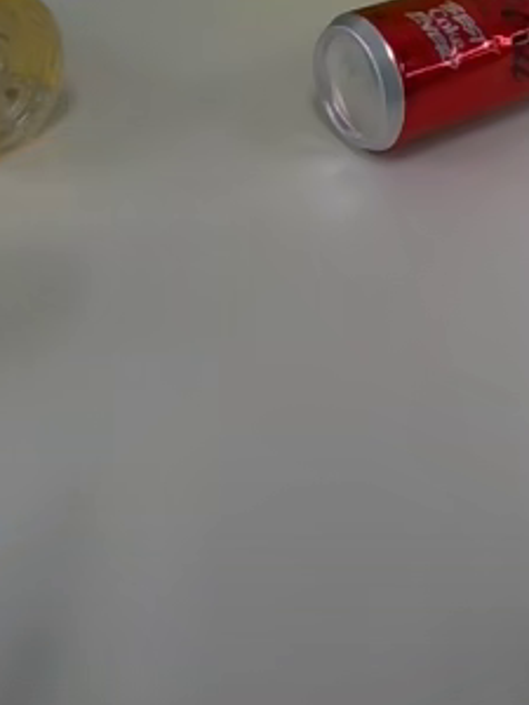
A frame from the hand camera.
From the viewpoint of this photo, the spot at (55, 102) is 36.2 cm away.
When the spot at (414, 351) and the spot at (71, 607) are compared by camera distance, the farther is the spot at (414, 351).
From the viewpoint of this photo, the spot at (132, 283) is 29.6 cm away.
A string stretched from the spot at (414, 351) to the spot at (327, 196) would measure 7.7 cm.
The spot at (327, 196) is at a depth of 32.7 cm.
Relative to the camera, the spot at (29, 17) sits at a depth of 31.3 cm.
